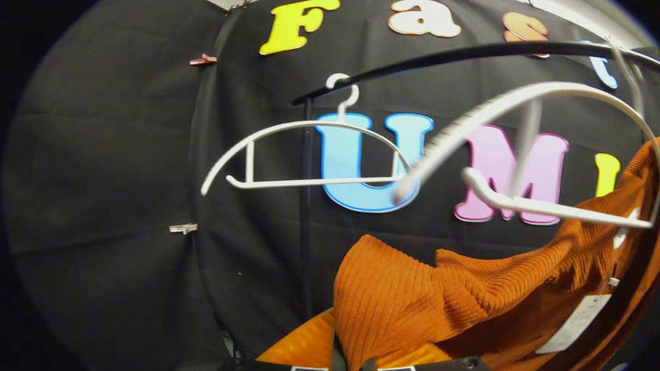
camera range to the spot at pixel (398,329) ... 8cm
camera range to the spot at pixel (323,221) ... 68cm
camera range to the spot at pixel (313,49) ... 70cm
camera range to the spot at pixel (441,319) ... 9cm
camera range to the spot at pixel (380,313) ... 9cm
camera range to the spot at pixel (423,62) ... 22cm
